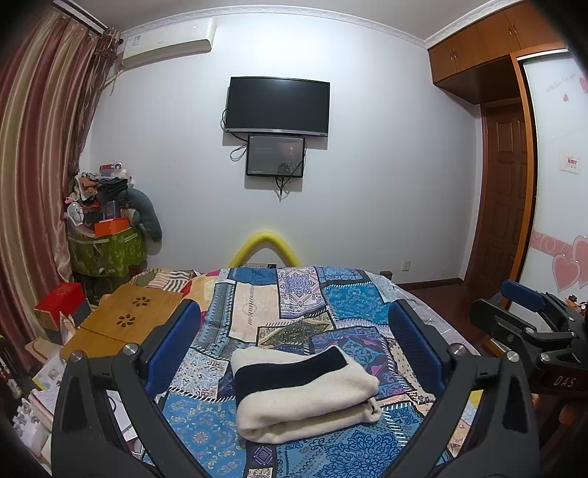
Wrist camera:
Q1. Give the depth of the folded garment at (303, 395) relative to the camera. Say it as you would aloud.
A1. twenty-seven centimetres

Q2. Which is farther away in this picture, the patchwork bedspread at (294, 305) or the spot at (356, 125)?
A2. the spot at (356, 125)

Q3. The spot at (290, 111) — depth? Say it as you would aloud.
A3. one hundred forty-two centimetres

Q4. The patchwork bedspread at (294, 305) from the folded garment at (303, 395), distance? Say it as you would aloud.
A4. fifty-two centimetres

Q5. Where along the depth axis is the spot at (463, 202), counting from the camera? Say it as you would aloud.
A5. one hundred eighty-six centimetres

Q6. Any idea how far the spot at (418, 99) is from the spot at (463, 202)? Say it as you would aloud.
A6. one hundred thirteen centimetres

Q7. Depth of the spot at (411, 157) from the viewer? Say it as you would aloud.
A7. one hundred sixty-eight centimetres

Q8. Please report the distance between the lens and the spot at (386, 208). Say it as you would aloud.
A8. one hundred seventy-seven centimetres

